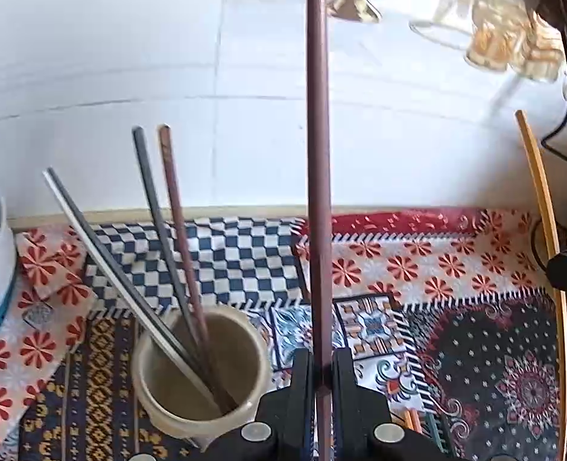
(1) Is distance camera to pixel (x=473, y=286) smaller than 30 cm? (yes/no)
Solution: no
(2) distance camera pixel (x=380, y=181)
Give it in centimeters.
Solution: 39.6 cm
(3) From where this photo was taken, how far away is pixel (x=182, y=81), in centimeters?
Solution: 28.7 cm
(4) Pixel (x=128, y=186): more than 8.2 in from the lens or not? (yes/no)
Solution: yes
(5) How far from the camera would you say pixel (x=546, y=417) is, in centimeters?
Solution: 29.3 cm
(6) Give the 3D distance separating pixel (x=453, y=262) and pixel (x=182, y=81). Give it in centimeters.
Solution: 37.5 cm
